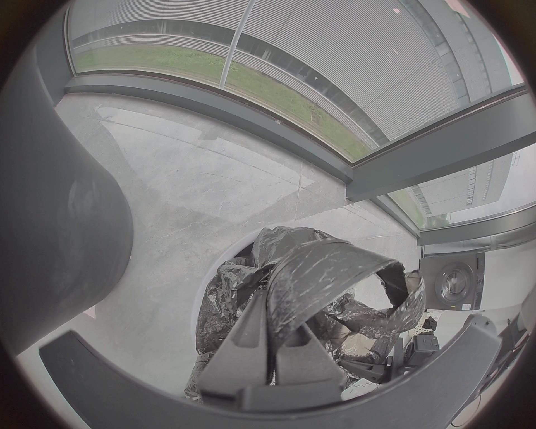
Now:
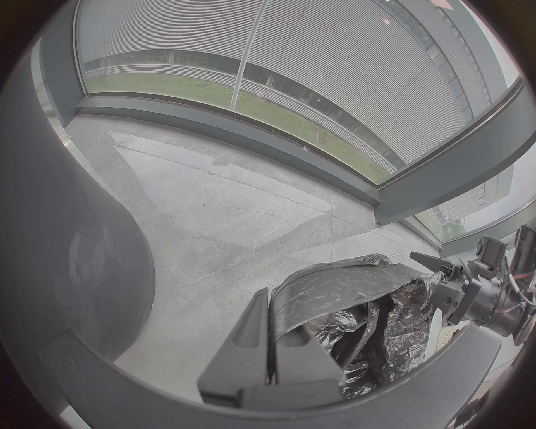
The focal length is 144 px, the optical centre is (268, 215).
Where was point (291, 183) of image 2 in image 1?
[260, 153]
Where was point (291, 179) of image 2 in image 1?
[261, 150]
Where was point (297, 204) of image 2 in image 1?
[264, 172]
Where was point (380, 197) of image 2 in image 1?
[354, 174]
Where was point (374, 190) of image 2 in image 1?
[348, 168]
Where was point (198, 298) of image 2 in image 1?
[168, 251]
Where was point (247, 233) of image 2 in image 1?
[214, 196]
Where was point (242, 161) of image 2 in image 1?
[215, 131]
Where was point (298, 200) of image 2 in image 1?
[266, 169]
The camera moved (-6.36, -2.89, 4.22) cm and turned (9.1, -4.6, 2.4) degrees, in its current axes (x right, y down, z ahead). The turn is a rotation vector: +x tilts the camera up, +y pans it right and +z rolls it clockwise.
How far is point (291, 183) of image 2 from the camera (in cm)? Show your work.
In image 1: (260, 153)
Lens distortion: small
Without the rotation = (260, 153) rotated by (-9.1, 4.6, -2.4) degrees = (270, 179)
Shift in x = 270 - 291 = -21 px
Pixels from centre = 270 - 268 = 2 px
Depth = (focal length · move right - pixels from centre · move ahead) / shift = (144 · (-6.36) - 2 · 4.22) / (-21) = (-915.84 - 8.44) / (-21) = -924.28 / (-21) = 44.0 cm
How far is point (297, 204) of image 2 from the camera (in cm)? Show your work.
In image 1: (264, 172)
Lens distortion: small
Without the rotation = (264, 172) rotated by (-9.1, 4.6, -2.4) degrees = (274, 196)
Shift in x = 274 - 297 = -23 px
Pixels from centre = 274 - 268 = 6 px
Depth = (focal length · move right - pixels from centre · move ahead) / shift = (144 · (-6.36) - 6 · 4.22) / (-23) = (-915.84 - 25.32) / (-23) = -941.16 / (-23) = 40.9 cm
